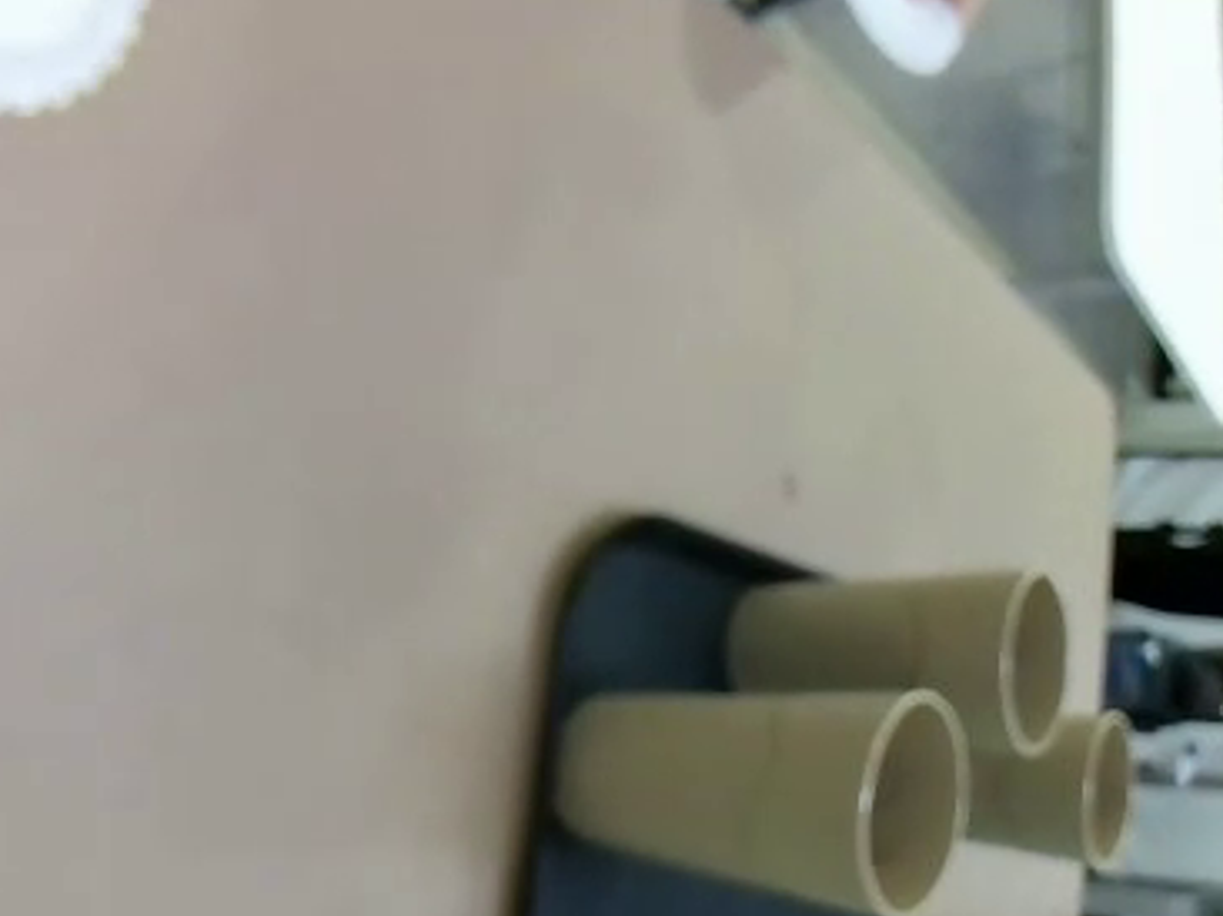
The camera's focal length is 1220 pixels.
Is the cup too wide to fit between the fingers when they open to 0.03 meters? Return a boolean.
true
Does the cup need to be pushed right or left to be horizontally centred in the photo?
left
